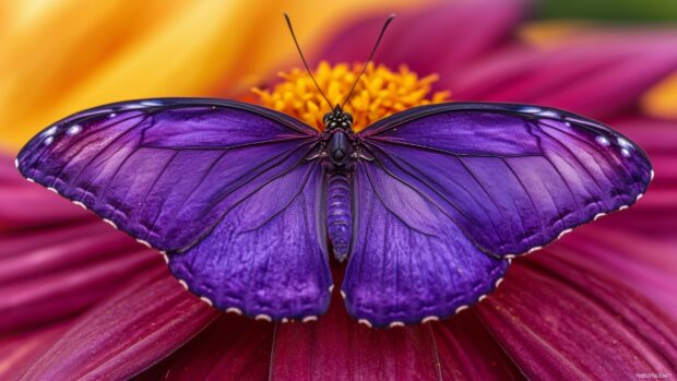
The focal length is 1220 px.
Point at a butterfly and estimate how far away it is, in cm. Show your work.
Location: (344, 194)
Endpoints: (21, 173), (632, 203)
Span in pixels = sqrt((632 - 21)^2 + (203 - 173)^2) = 612 px
Physical span ≈ 9.4 cm
Distance = focal length * physical span / span in pixels = 1220 * 9.4 / 612 = 18.7 cm
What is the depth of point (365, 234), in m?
0.19
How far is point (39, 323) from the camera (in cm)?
21.5
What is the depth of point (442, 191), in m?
0.19
